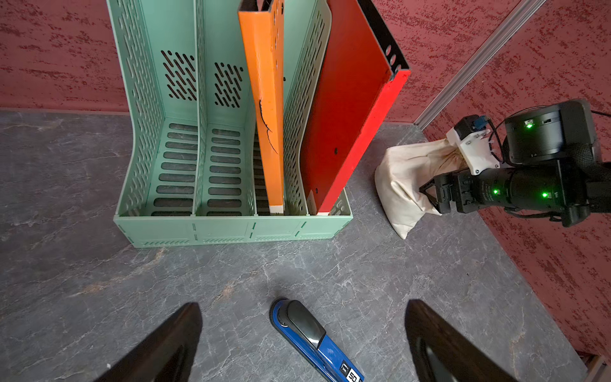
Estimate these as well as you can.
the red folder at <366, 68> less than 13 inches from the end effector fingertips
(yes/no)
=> Yes
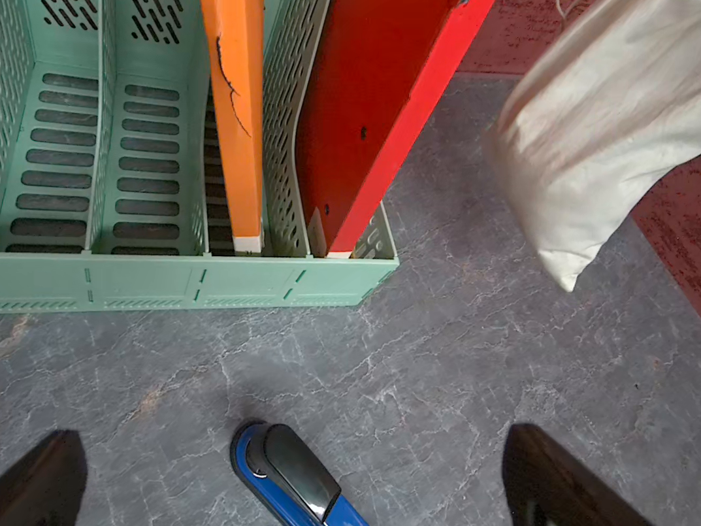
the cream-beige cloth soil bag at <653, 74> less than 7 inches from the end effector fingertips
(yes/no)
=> No
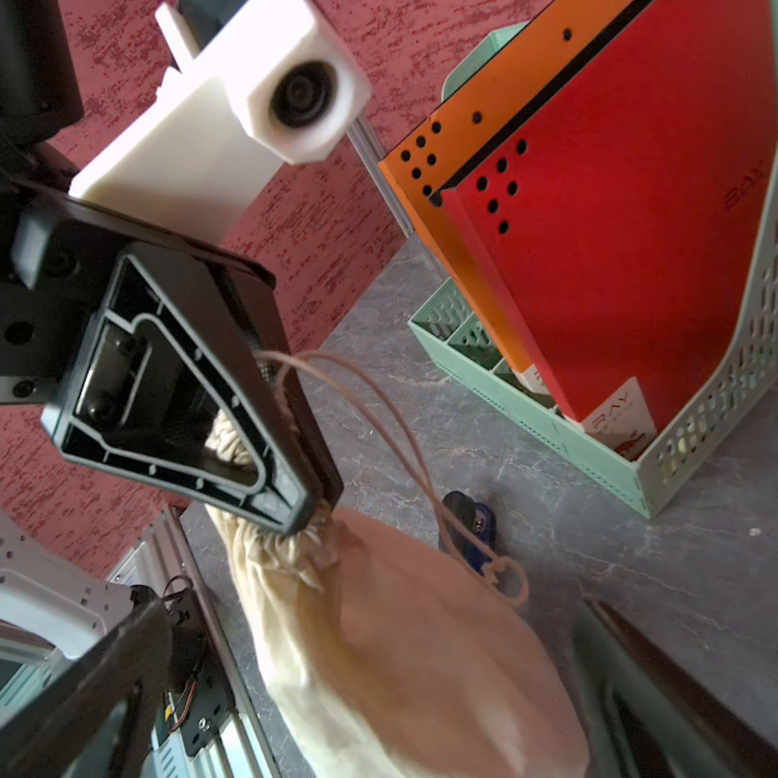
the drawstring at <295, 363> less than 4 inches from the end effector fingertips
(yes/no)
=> Yes
